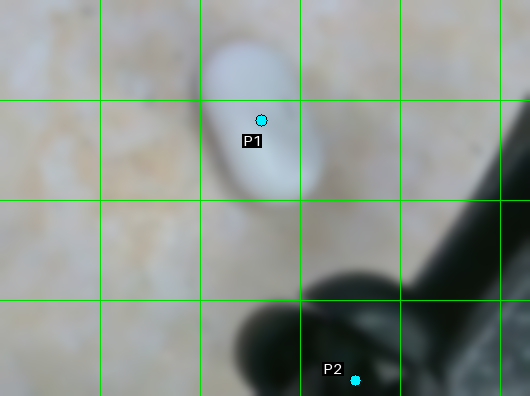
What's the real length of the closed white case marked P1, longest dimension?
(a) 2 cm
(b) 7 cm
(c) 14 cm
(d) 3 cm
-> (b) 7 cm
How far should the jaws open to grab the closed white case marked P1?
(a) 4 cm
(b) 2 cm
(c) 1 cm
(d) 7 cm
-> (a) 4 cm
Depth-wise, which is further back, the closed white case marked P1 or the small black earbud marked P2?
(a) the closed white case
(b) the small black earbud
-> (a) the closed white case
